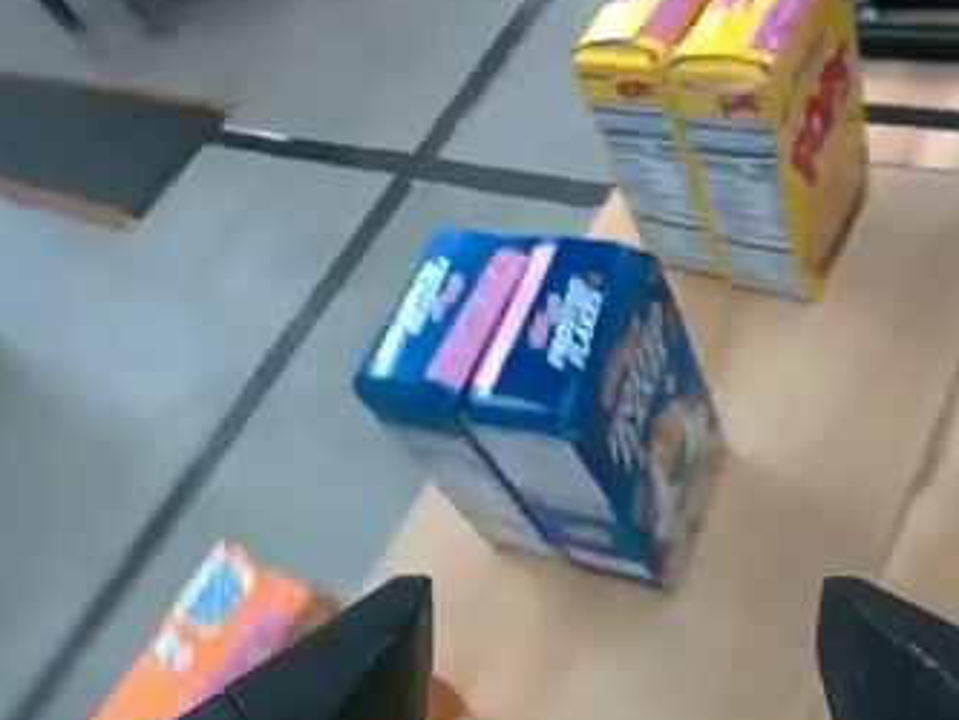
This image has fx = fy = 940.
Operator: Still short of the blue cereal box at x=421, y=361 after the jaws advance 8.6 centimeters straight ahead?
Robot: yes
Operator: How far forward until the jaws are level with the yellow cereal box at x=640, y=24? Measure in cm. Reply in plain English.
Robot: The gripper's remaining advance to be level with the yellow cereal box at x=640, y=24 is 28.1 centimeters.
Operator: Given the wrist camera frame, should the end effector be moved up or down to point directly at the yellow cereal box at x=640, y=24? Reply in plain English.
Robot: To point right at the yellow cereal box at x=640, y=24, the image-frame shift for the gripper is up.
Operator: In this picture, the blue cereal box at x=421, y=361 is left of the gripper or right? Reply in plain English.
Robot: From the hand's current position, the blue cereal box at x=421, y=361 is to the left.
